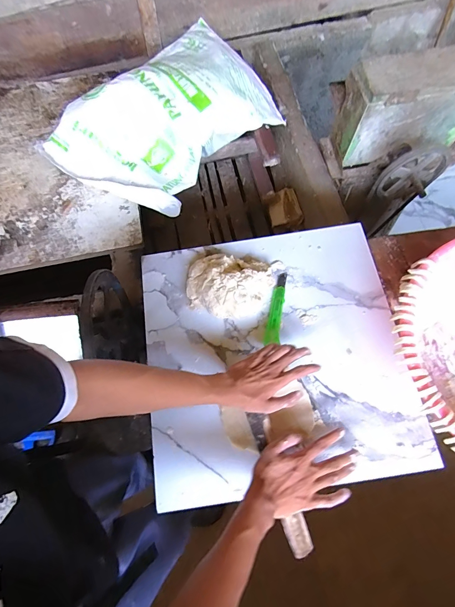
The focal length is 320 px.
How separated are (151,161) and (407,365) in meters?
0.883

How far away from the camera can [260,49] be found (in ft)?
4.131

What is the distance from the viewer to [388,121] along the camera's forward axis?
0.850 metres

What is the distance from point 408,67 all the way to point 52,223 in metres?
1.076

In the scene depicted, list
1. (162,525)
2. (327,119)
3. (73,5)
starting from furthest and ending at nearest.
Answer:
1. (327,119)
2. (73,5)
3. (162,525)

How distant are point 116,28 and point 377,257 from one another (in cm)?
131.8

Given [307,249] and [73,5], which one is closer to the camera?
[307,249]

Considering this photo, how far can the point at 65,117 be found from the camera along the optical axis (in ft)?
3.027

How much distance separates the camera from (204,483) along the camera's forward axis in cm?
55.1

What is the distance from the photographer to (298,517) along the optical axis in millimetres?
506

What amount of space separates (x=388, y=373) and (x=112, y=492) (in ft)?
1.911

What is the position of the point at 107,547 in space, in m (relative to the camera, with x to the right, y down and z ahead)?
(-0.188, 0.382, 0.496)

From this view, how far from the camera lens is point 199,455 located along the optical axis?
1.853 feet

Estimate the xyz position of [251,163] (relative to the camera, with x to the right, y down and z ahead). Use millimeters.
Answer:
(91, -539, 1221)

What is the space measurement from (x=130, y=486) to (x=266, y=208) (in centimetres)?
107.8

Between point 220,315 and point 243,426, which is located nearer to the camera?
point 243,426

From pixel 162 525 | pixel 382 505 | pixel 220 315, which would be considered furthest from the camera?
pixel 382 505

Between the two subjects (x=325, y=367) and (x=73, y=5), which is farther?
(x=73, y=5)

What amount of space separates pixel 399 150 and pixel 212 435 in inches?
37.14

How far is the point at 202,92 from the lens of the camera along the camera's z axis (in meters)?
0.905

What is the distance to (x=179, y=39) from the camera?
1.084 m

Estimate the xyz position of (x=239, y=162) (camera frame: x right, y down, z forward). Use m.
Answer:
(0.049, -0.557, 1.253)

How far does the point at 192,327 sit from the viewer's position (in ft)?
2.110
